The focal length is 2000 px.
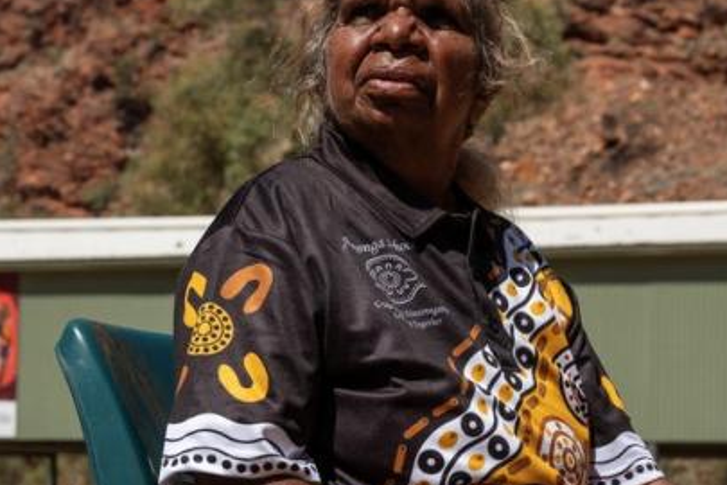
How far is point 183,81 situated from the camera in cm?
3737

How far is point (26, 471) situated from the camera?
135ft

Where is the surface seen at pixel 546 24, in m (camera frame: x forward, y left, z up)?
(34.09, -3.12, 3.71)

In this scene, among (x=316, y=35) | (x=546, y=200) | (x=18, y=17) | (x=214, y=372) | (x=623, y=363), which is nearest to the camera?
(x=214, y=372)

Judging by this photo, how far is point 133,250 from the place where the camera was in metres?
19.0

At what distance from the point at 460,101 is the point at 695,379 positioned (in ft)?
45.5

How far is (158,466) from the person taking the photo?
110 inches

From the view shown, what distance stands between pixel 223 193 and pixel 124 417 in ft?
110

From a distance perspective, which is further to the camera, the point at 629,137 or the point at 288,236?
the point at 629,137

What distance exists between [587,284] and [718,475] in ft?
69.9

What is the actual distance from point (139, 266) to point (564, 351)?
49.3 ft

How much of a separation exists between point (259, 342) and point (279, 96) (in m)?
0.86

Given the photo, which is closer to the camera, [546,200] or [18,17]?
[546,200]

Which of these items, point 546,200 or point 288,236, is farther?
point 546,200

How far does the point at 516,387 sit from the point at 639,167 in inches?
1755

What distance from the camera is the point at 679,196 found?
145ft

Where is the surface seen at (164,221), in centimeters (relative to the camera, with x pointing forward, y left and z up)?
(2132, 211, 22)

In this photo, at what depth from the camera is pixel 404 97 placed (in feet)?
9.41

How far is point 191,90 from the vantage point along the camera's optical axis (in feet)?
121

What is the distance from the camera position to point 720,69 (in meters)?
49.6

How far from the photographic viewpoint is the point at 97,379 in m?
2.75

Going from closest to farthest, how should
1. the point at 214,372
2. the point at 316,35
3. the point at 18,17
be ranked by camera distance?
the point at 214,372, the point at 316,35, the point at 18,17

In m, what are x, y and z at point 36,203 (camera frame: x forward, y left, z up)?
(54.79, 8.88, 1.04)
